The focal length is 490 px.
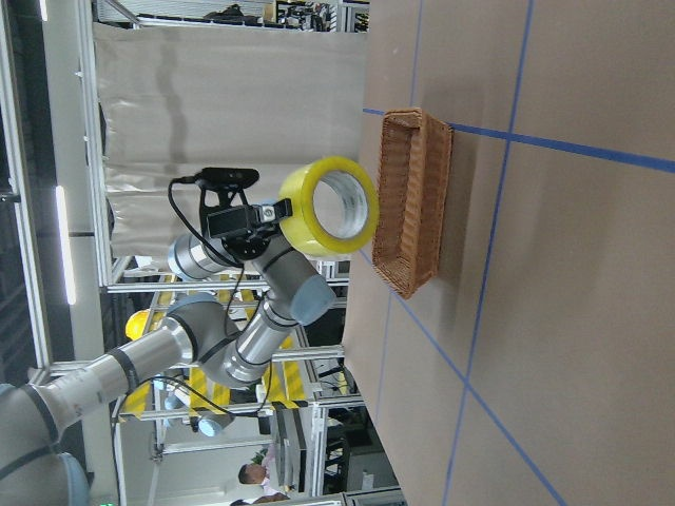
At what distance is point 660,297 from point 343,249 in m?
0.329

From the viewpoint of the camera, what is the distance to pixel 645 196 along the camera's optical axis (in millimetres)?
451

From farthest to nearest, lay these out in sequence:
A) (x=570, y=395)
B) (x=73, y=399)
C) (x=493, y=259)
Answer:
(x=73, y=399)
(x=493, y=259)
(x=570, y=395)

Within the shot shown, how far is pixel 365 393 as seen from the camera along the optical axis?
1368 millimetres

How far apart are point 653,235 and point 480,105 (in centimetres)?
37.3

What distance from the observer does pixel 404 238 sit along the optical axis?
104.0 centimetres

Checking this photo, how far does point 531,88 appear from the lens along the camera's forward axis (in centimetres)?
61.9

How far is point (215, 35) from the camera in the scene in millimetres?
1795

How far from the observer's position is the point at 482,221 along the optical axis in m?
0.744

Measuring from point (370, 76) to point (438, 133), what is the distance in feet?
1.909

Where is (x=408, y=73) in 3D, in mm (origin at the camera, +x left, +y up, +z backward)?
(-152, 383, -1045)

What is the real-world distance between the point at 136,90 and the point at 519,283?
1642mm

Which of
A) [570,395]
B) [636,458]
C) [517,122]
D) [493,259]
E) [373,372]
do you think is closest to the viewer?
[636,458]

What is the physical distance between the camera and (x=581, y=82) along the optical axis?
0.529m

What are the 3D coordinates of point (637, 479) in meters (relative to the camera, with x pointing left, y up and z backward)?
(-0.286, -0.218, -0.462)

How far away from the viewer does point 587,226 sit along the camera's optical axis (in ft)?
1.719

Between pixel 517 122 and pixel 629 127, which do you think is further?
pixel 517 122

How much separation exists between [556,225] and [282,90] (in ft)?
4.924

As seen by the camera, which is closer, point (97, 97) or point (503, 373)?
point (503, 373)

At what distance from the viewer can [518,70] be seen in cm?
64.6

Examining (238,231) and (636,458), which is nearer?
(636,458)

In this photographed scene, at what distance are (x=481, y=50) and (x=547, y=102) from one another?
203mm

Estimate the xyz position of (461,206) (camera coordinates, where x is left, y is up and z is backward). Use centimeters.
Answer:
(-20.5, 7.5, -80.8)
